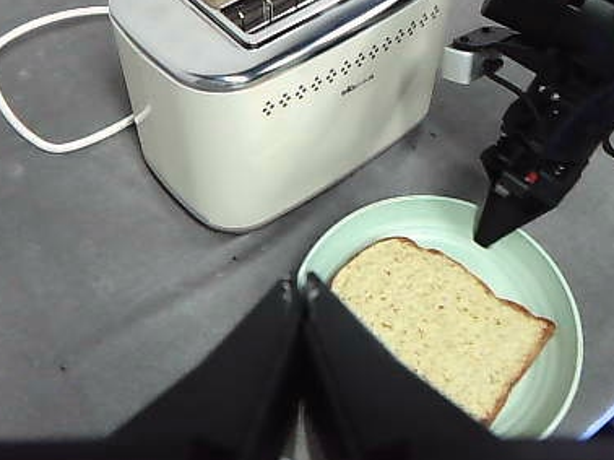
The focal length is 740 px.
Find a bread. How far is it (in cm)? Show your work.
Pixel: (466, 340)
Edge pixels: (353, 260), (520, 374)
Span in pixels = √((520 - 353)² + (374 - 260)²) = 202 px
Actual span ≈ 13.8 cm
Distance from the camera = focal length · actual span / span in pixels = 740 · 13.8 / 202 = 50.6 cm
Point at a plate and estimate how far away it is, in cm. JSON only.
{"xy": [517, 269], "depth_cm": 54.5}
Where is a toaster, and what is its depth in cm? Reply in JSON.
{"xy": [267, 93], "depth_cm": 47.3}
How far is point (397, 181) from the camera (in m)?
0.627
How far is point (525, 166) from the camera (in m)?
0.485
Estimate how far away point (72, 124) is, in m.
0.680
